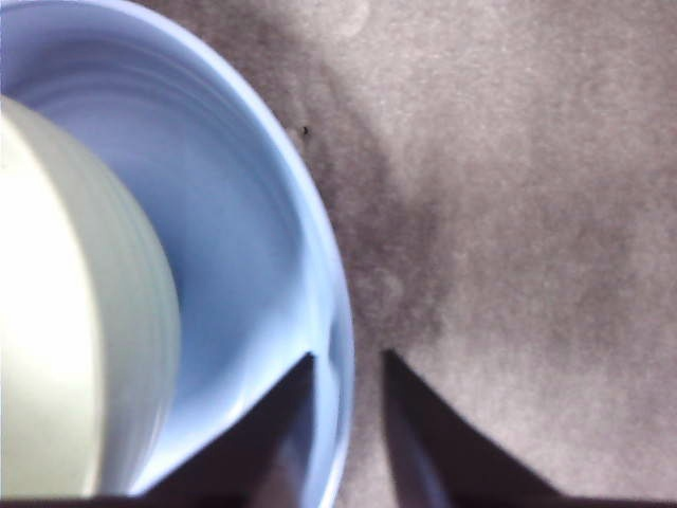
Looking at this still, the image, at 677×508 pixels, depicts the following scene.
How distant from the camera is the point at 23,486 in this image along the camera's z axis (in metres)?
0.088

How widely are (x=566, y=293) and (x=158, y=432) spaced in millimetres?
109

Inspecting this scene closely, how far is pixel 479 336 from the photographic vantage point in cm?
13.1

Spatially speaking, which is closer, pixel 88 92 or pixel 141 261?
pixel 141 261

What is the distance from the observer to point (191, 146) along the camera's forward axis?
148 millimetres

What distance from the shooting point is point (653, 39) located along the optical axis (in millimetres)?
115

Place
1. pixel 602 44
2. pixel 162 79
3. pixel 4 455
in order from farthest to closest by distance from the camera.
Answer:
pixel 162 79, pixel 602 44, pixel 4 455

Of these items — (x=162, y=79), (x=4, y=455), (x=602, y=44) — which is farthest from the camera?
(x=162, y=79)

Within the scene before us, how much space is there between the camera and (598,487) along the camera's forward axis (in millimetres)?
124

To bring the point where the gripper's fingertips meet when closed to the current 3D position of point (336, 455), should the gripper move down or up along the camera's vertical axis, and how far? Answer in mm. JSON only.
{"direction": "down", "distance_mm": 24}

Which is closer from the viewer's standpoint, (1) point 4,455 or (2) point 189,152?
(1) point 4,455

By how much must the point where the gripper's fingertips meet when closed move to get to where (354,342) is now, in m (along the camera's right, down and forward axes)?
(0.001, -0.003, 0.018)

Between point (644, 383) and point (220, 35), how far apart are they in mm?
155

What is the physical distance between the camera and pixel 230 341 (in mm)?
149

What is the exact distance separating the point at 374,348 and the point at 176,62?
99 millimetres

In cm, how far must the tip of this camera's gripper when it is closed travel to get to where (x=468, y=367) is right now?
3.4

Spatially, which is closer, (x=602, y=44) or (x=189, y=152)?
(x=602, y=44)

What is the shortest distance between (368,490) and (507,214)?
0.090 meters

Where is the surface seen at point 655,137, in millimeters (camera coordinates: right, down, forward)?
(75, -28, 116)

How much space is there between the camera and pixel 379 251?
0.138 m

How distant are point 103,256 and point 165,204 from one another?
0.201 feet

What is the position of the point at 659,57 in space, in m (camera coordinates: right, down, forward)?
(0.075, -0.047, 0.114)

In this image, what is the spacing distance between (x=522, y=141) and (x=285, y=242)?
71mm

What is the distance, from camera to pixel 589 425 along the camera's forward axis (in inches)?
4.86

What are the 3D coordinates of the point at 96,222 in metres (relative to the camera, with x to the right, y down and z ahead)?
(-0.051, -0.006, 0.097)

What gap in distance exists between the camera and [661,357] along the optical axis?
0.118 metres

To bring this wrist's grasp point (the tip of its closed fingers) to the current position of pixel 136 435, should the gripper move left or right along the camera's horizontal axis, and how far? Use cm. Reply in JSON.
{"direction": "left", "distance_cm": 4.5}
